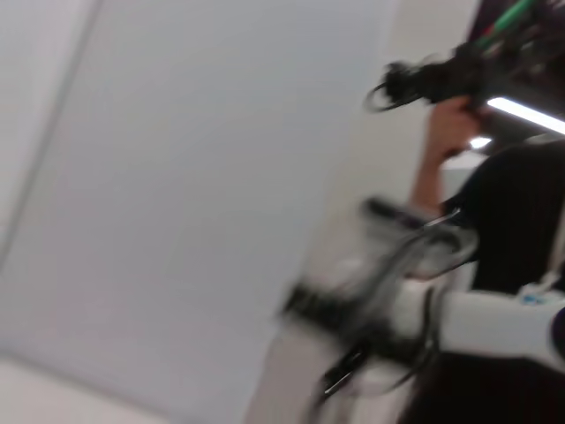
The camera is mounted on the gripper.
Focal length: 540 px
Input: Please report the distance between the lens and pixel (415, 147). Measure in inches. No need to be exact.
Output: 59 inches
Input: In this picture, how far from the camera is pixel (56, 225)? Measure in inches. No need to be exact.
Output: 28 inches
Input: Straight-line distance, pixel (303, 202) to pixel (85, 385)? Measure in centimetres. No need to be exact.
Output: 38 centimetres
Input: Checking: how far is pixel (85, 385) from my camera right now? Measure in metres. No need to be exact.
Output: 0.73 metres
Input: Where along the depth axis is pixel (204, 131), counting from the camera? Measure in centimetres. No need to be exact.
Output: 71 centimetres
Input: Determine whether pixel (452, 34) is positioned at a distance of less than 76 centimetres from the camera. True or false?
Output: false
